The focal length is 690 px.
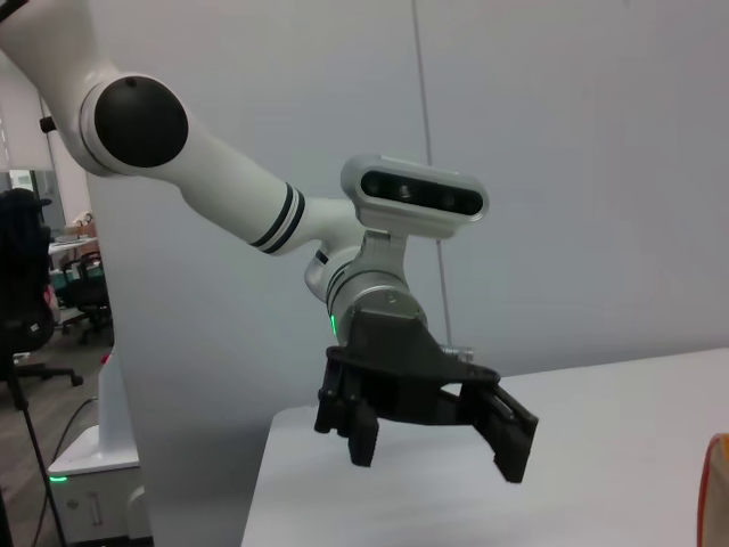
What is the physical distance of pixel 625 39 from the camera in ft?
2.79

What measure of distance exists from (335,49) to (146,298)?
389mm

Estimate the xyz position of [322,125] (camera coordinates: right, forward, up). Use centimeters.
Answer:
(-6.2, 86.6, 18.7)

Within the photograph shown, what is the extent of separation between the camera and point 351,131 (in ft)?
2.85

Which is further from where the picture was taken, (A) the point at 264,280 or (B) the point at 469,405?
(A) the point at 264,280

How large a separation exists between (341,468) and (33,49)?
41.8 cm

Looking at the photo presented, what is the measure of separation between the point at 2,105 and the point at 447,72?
6.46 m

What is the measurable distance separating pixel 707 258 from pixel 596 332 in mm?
166

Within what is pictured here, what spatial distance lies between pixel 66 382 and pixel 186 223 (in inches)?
141.62

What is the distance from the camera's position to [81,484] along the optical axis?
2.19 metres

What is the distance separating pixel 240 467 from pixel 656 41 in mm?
749

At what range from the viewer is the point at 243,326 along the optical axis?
0.88 metres

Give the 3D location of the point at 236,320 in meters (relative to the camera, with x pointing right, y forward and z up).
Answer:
(-0.173, 0.880, -0.058)

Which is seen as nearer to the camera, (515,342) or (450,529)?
(450,529)

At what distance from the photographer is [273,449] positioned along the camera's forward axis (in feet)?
2.29

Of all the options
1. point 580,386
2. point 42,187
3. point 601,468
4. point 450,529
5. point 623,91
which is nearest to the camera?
point 450,529

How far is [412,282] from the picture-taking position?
89.9 centimetres

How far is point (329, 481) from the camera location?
2.012ft

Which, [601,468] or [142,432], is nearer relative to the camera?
[601,468]

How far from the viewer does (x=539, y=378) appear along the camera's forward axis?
818 mm

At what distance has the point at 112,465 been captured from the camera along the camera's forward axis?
7.223 ft

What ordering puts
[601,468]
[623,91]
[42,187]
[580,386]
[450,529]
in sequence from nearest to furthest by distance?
[450,529] < [601,468] < [580,386] < [623,91] < [42,187]

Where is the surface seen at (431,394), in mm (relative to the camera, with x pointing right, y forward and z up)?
(35, 413, -72)
